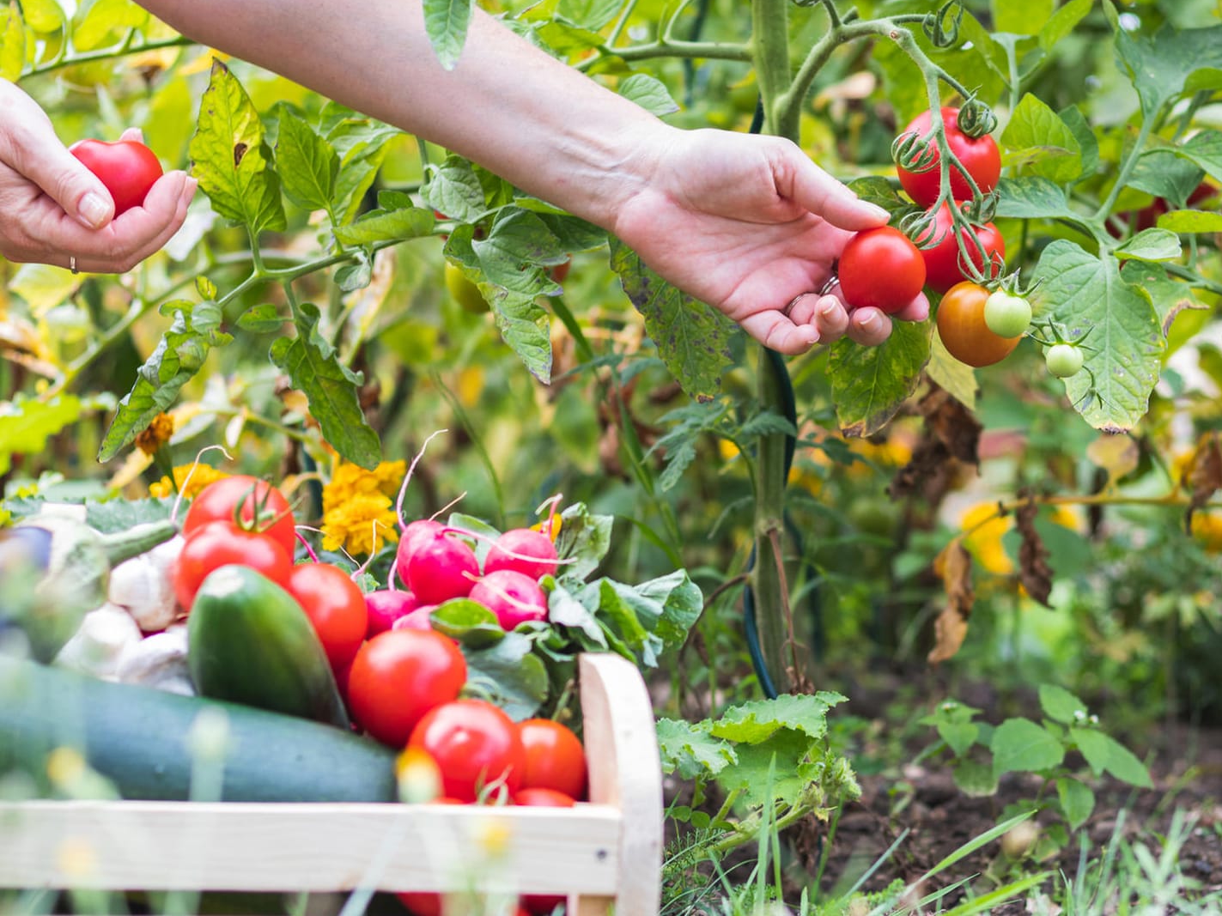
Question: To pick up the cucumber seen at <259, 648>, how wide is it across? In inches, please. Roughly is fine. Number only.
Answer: 2

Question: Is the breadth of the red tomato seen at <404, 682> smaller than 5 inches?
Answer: yes

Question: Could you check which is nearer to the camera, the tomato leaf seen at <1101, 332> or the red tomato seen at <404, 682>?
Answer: red tomato

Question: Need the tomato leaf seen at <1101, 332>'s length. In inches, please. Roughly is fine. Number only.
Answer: 4

